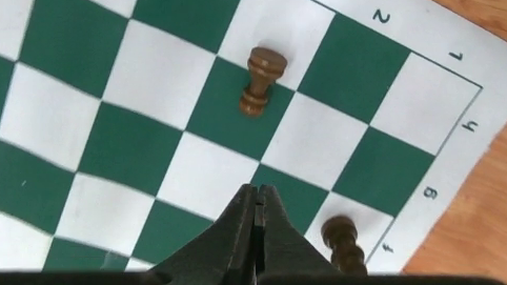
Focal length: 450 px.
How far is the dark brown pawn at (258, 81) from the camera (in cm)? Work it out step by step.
Actual size ≈ 2.9 cm
Endpoints: (245, 112), (272, 51)
Apparent size = sqrt((272 - 245)^2 + (112 - 51)^2) = 67 px
Distance = focal length * actual size / apparent size = 450 * 2.9 / 67 = 19.5 cm
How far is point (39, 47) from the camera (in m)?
0.183
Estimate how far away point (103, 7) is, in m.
0.178
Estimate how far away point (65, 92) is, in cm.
19.0
